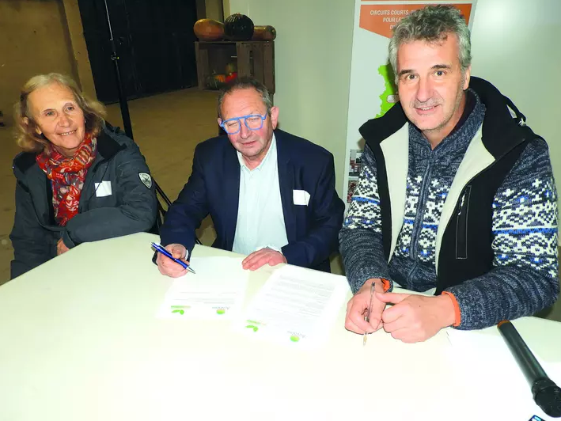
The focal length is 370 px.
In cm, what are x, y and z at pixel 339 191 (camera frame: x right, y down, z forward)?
(53, -17, 329)

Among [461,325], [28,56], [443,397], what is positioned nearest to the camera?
[443,397]

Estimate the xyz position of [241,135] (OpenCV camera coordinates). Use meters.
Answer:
(-0.17, -0.34, 1.66)

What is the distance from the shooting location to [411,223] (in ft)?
4.60

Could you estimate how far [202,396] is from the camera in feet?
2.79

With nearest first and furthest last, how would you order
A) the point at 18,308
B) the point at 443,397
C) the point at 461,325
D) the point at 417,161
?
the point at 443,397 → the point at 461,325 → the point at 18,308 → the point at 417,161

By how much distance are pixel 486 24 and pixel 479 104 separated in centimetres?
157

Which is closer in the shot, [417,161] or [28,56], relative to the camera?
[417,161]

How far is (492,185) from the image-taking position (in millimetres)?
1164

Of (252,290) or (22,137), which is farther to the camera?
(22,137)

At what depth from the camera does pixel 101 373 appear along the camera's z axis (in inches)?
36.4

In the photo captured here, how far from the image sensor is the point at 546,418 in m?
0.76

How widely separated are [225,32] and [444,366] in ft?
7.86

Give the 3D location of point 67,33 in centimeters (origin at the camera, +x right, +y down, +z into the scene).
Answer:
(-432, -359, 748)

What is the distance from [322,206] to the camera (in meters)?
1.79

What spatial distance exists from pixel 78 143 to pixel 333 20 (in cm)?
196

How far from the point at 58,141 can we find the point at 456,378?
1.92 meters

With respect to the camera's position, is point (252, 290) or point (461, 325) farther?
point (252, 290)

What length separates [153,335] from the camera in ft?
3.39

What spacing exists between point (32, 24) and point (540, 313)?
880cm

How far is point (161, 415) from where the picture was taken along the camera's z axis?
0.81 metres

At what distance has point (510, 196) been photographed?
3.73ft

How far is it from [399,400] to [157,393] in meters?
0.56
